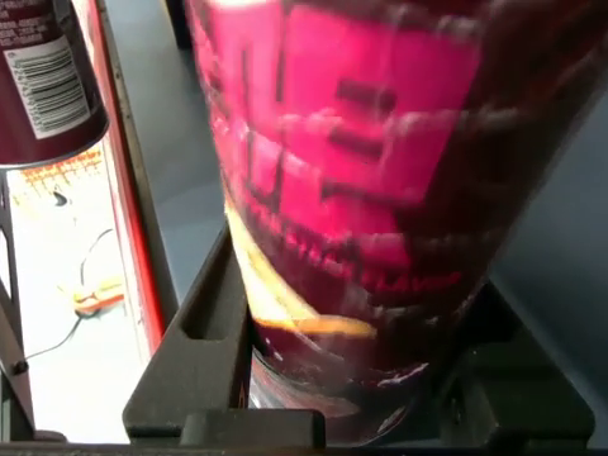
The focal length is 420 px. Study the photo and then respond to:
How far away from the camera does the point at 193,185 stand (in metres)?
0.225

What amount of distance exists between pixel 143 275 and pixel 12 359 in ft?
1.981

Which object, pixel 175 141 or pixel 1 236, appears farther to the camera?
pixel 1 236

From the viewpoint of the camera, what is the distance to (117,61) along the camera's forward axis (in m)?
0.307

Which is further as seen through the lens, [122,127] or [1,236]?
[1,236]

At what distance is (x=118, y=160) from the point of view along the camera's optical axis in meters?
0.238

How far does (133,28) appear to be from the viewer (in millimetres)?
337

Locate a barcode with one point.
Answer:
(34, 70)

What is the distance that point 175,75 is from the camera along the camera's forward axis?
0.292m

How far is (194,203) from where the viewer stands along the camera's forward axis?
0.217m

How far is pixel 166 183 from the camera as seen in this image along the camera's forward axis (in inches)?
8.91

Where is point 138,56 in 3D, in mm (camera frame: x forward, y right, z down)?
(308, -124, -128)

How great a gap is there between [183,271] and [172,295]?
0.013 meters

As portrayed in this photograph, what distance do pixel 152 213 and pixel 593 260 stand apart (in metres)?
0.216

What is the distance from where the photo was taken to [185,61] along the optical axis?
0.995ft

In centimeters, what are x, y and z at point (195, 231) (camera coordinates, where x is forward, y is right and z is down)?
(20.6, -5.4, 0.2)
